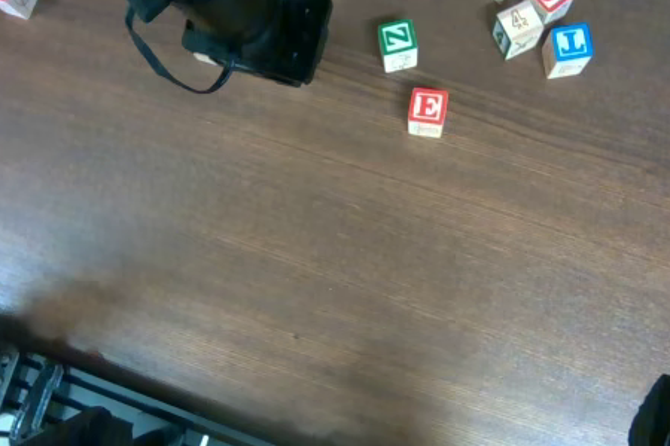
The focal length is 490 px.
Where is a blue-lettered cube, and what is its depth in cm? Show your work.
Location: (566, 49)
Edge pixels: (563, 27), (571, 74)
Size in the image = sqrt((571 - 563)**2 + (74 - 27)**2) = 48 px
Real size ~ 3.9 cm
Distance = focal length * real size / size in the image = 490 * 3.9 / 48 = 39.8 cm
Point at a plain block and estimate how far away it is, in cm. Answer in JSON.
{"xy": [517, 30], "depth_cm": 41.2}
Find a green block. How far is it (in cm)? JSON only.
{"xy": [398, 34], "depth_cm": 42.2}
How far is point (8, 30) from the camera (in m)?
0.500
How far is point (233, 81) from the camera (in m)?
0.467
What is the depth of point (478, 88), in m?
0.441
